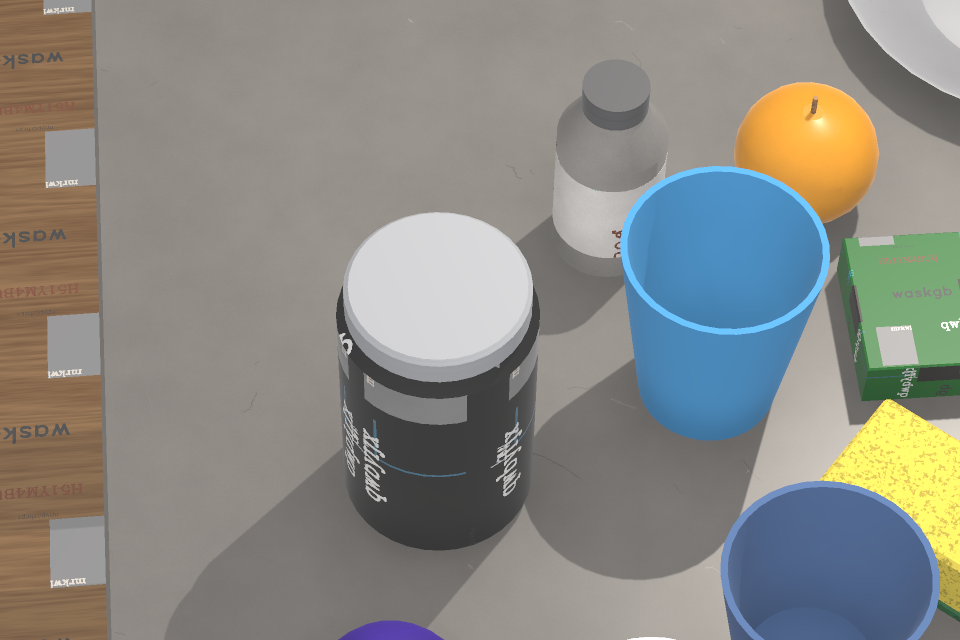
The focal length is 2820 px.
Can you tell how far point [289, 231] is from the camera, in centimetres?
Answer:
133
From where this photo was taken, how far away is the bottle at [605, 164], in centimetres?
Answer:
125
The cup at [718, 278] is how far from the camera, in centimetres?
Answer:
127
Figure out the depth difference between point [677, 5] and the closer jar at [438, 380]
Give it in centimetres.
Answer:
29
